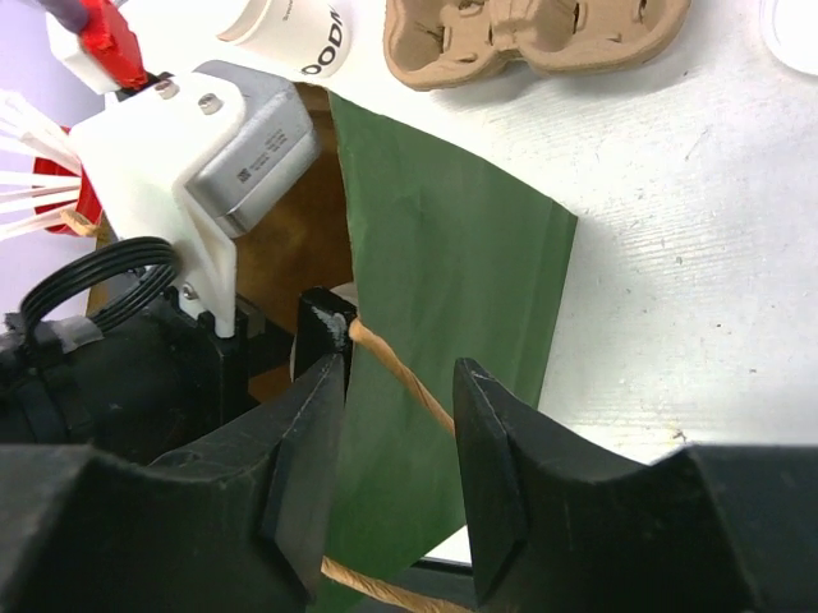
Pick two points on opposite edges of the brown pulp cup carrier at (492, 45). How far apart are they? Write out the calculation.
Actual span ~ 20.3 cm
Edge pixels: (385, 45), (667, 45)
Span in pixels = 667 - 385 = 282 px
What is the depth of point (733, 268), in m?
0.316
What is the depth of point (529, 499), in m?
0.061
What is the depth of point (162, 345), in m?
0.158
